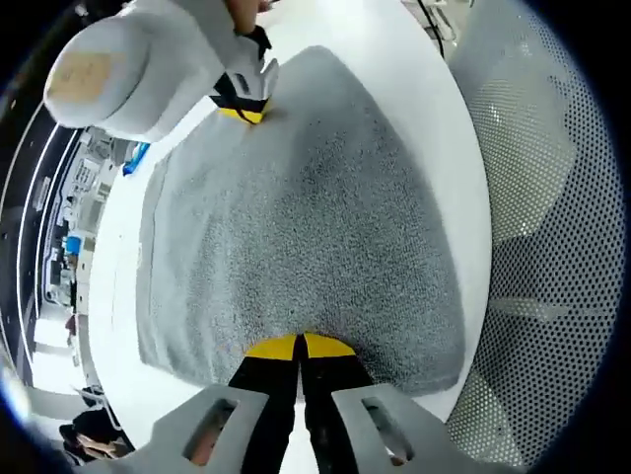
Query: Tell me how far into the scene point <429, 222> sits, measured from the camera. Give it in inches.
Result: 4.1 inches, roughly.
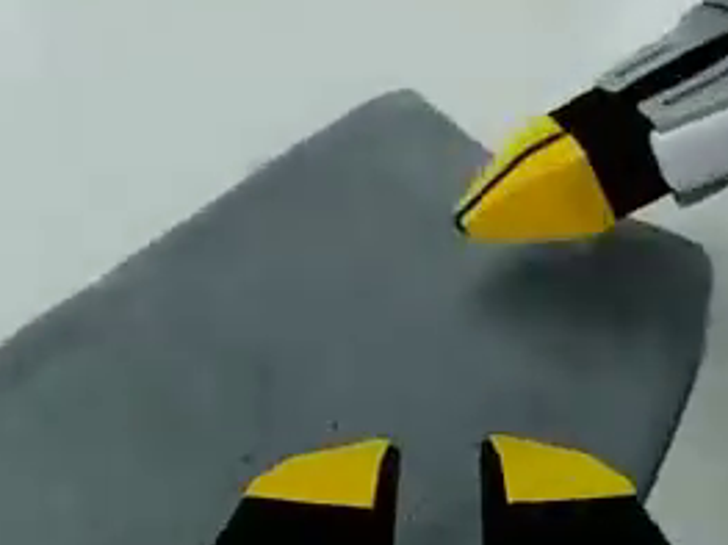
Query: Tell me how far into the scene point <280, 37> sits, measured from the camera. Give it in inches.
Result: 14.5 inches, roughly.
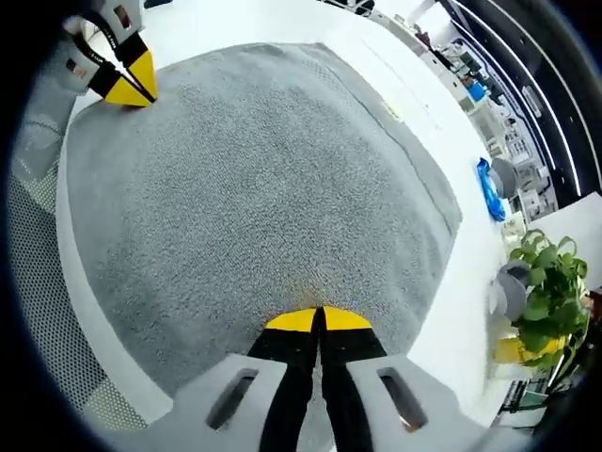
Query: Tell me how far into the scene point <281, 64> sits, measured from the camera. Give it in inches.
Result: 6.9 inches, roughly.
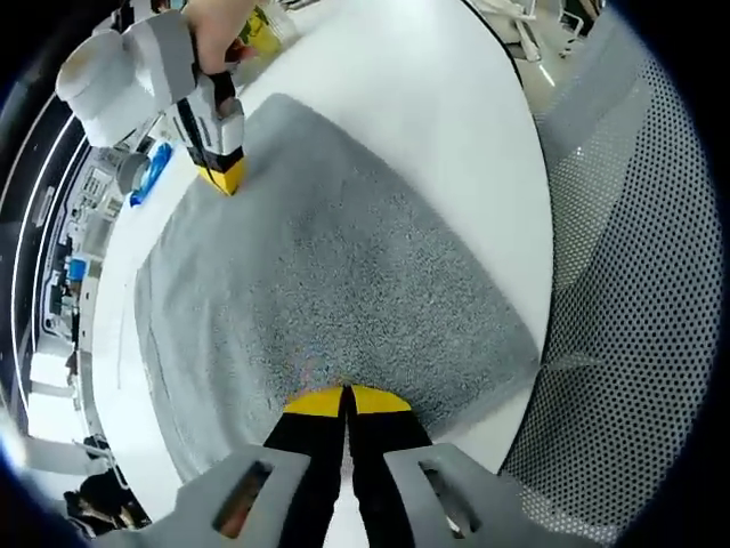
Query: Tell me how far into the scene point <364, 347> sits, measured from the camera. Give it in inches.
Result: 4.8 inches, roughly.
